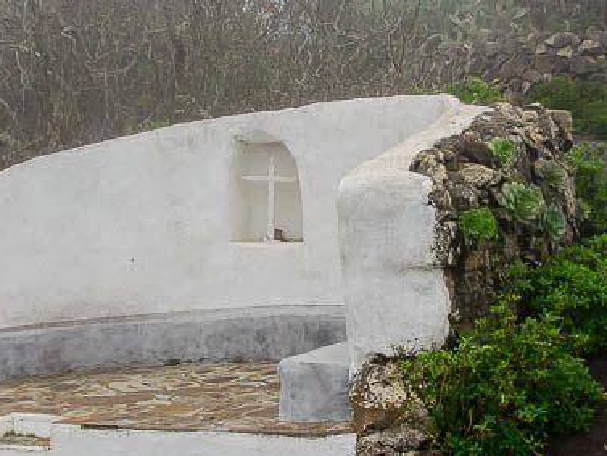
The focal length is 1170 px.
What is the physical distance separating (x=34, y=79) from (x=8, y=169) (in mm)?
3749

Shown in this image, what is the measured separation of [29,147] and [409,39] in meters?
4.25

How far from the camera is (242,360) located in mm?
7823

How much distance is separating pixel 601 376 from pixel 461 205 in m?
1.41

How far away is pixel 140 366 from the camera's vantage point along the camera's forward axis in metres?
7.95

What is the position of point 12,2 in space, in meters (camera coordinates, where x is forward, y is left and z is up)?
(11.33, 2.77, 2.15)

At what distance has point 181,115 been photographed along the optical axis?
1114cm

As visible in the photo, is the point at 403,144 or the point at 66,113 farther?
the point at 66,113

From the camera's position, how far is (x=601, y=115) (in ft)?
50.0

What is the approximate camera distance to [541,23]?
1969 cm

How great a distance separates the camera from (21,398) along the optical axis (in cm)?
730

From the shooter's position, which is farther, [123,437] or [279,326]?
[279,326]

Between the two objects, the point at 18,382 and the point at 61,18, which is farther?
the point at 61,18

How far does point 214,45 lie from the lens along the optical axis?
37.2ft

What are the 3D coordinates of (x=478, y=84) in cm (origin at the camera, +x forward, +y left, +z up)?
(1017, -154, 126)

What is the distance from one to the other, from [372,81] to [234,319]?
454cm

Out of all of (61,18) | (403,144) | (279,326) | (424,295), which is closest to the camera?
(424,295)

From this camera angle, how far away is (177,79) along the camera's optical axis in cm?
1129

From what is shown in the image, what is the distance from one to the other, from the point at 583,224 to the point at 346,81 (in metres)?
3.78

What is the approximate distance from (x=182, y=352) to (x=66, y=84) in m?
4.08

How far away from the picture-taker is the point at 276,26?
483 inches

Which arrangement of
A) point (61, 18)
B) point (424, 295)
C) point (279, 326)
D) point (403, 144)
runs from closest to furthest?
point (424, 295) → point (403, 144) → point (279, 326) → point (61, 18)

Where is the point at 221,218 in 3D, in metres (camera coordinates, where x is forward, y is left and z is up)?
(7.84, 0.54, 0.06)
